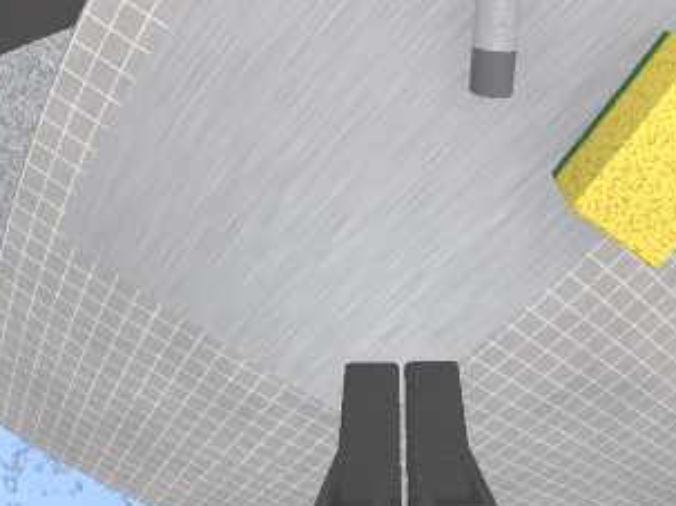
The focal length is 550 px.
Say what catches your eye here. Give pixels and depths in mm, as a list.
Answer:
- sponge (663, 150): 187 mm
- battery (496, 14): 188 mm

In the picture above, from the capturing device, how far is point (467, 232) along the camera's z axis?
0.260m

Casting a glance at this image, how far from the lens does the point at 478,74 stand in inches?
8.05

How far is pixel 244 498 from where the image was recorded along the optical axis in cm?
40.5

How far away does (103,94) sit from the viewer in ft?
0.791

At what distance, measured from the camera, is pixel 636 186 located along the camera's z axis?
0.646ft

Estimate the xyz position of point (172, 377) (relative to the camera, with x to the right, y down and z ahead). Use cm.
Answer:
(-10.7, 7.9, 33.6)

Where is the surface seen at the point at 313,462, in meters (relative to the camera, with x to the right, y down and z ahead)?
(-0.020, 0.148, 0.370)

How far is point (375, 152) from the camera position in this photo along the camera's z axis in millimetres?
243

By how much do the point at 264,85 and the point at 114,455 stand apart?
1.049ft

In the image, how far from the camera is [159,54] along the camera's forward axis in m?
0.227

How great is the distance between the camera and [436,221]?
0.258 m
